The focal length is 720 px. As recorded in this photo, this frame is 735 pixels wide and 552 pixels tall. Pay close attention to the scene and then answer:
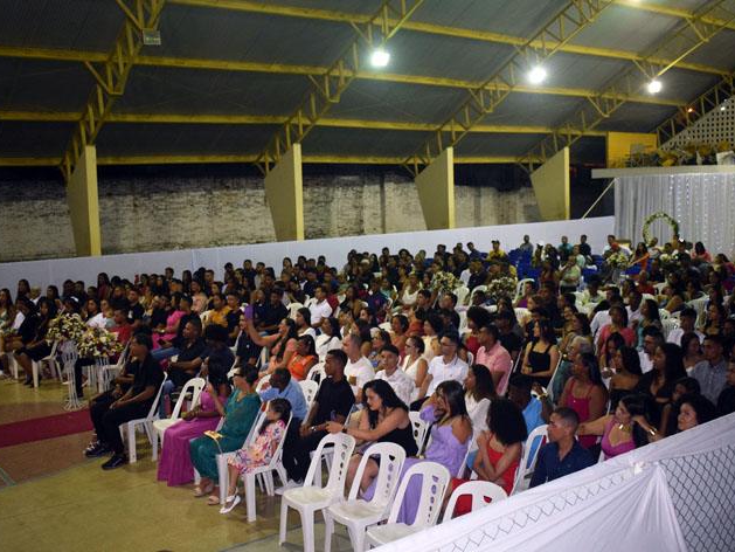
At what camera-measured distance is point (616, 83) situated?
69.4ft

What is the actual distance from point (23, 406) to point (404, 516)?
5935mm

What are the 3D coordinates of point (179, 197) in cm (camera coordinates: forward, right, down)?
(1903, -492, -206)

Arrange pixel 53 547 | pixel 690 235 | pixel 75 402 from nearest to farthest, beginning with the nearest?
pixel 53 547
pixel 75 402
pixel 690 235

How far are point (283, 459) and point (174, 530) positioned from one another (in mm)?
896

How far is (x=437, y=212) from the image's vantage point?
68.6ft

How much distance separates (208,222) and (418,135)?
637cm

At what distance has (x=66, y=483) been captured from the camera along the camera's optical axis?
604 cm

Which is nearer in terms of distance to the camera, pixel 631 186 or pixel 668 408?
pixel 668 408

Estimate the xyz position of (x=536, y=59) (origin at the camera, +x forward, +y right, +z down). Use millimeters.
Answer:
(17352, 4081, -5219)

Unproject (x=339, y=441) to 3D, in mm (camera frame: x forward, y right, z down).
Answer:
(4793, -185, 1094)

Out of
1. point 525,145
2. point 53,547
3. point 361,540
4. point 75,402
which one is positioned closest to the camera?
point 361,540

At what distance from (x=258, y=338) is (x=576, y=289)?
623cm

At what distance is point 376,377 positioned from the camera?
20.2 feet

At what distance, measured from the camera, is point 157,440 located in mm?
6582

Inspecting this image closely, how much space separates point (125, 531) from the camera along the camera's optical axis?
5062mm

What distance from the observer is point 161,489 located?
5.80 m

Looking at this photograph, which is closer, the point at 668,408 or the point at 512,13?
the point at 668,408

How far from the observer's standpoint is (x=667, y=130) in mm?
25377

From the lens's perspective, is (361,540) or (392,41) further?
(392,41)

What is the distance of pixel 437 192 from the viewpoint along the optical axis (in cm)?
2083

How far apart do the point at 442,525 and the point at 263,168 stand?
18091 millimetres

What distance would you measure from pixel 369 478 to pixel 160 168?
15.4 metres
